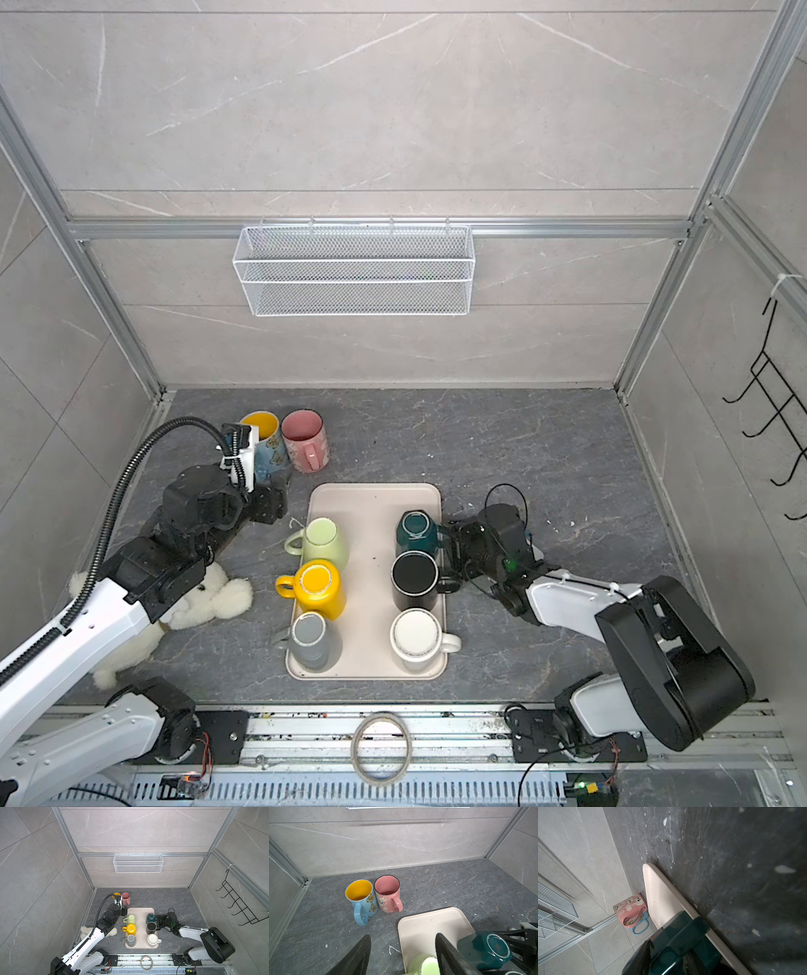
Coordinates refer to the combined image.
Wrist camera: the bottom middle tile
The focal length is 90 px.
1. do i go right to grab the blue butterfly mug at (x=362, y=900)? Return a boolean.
False
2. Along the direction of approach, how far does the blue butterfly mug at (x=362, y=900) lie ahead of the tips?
17.4 cm.
